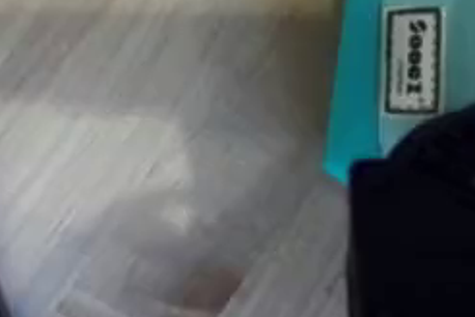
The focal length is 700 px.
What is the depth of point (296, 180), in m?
0.25
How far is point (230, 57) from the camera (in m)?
0.24
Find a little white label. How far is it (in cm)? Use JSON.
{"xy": [412, 37], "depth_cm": 20.5}
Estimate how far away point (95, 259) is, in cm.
22.9
